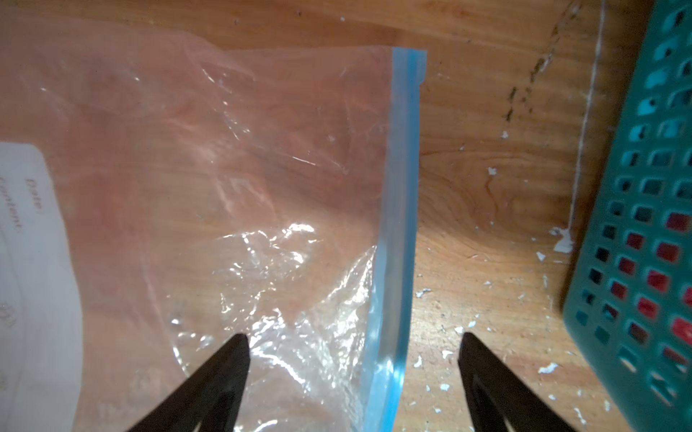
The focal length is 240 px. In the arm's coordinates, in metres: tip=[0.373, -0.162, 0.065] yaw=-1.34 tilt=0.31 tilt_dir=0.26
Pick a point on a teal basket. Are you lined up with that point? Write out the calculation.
Teal basket: at (628, 305)
Where the gripper would land: (349, 283)
Gap right in the image ~ 0.115 m
Gap up in the image ~ 0.012 m (measured in the arm's xy plane; from this camera angle, the point appears below the landing spot)
Image right, in the arm's axes = (cos(yaw), sin(yaw)) = (cos(-1.34), sin(-1.34)) = (0.229, -0.973)
Image up, in the arm's axes = (-sin(yaw), cos(yaw)) = (0.973, 0.229)
Move = gap right * image right + gap up * image up = 0.115 * (0.229, -0.973) + 0.012 * (0.973, 0.229) = (0.038, -0.109) m
New position = tip + move = (0.373, -0.162) + (0.038, -0.109) = (0.411, -0.271) m
Length of the move = sqrt(0.038**2 + (-0.109)**2) = 0.115 m
Lined up (within 0.02 m)? 0.115 >= 0.02, so no
